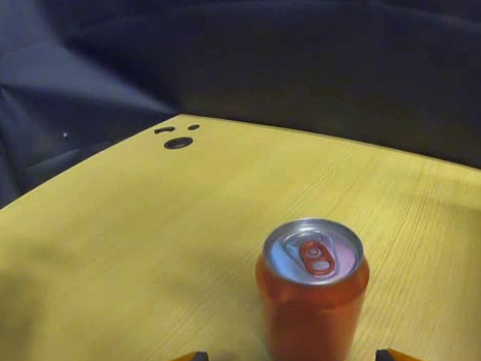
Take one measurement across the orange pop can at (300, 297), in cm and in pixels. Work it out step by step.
Actual span ~ 5.6 cm
Opposite edges: (263, 304), (366, 287)
Apparent span = sqrt((366 - 263)**2 + (304 - 287)**2) = 104 px
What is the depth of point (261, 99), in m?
0.553
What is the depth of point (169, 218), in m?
0.389
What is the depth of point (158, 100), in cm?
66.5
